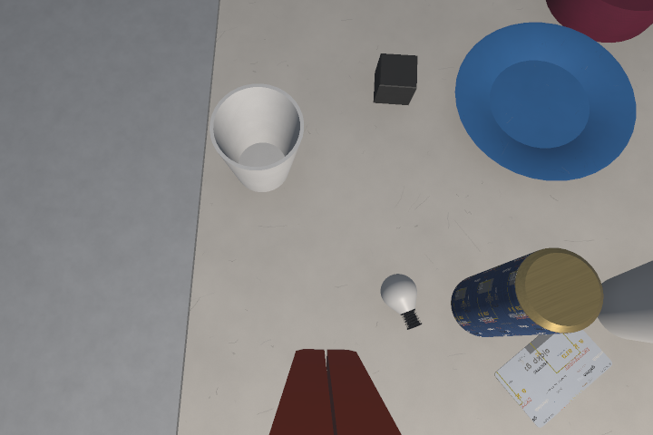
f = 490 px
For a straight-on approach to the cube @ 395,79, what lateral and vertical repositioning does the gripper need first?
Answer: Right by 8.9 cm and up by 3.2 cm.
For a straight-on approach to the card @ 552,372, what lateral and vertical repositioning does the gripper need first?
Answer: Right by 21.6 cm and down by 19.4 cm.
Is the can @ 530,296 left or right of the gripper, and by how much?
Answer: Right by 13.9 cm.
